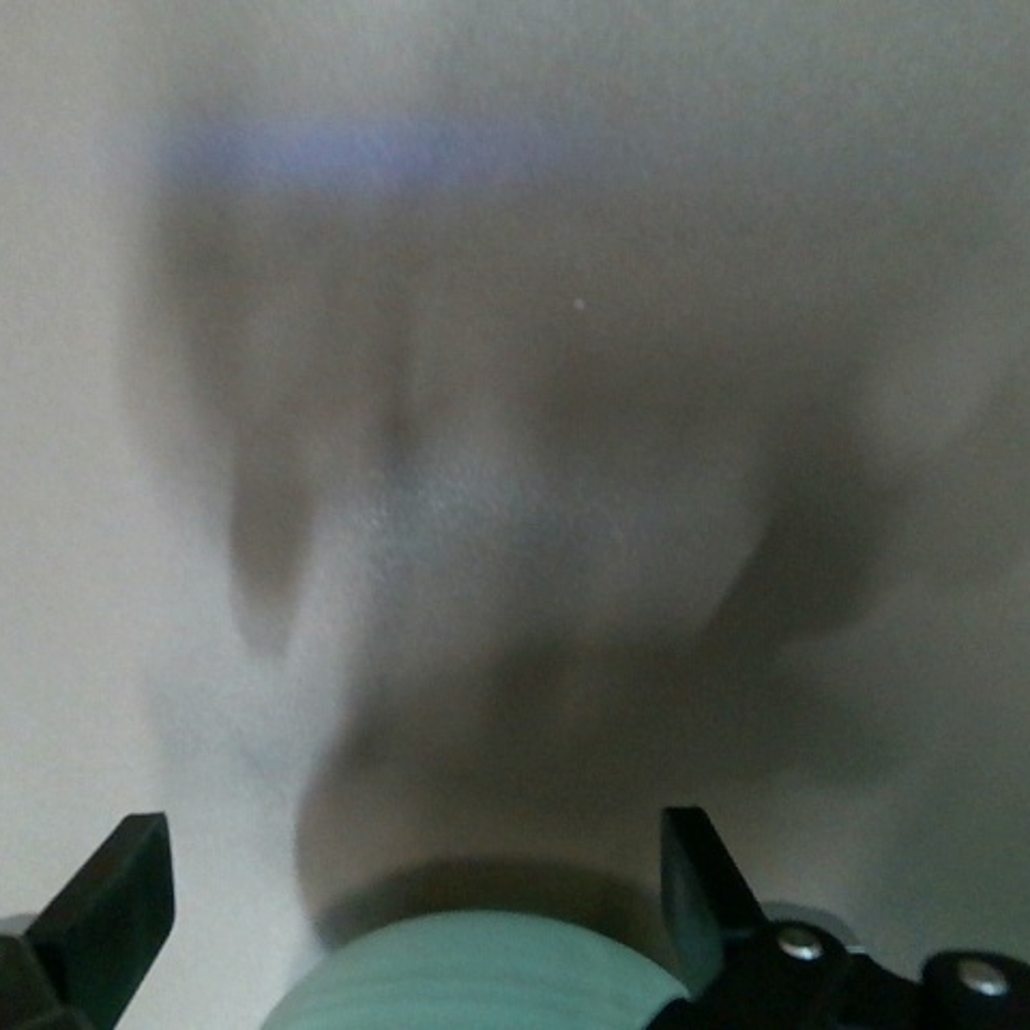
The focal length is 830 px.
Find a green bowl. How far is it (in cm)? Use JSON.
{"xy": [458, 970], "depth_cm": 16.7}
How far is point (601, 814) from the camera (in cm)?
18.3
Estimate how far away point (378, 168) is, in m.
0.12
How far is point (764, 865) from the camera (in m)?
0.18
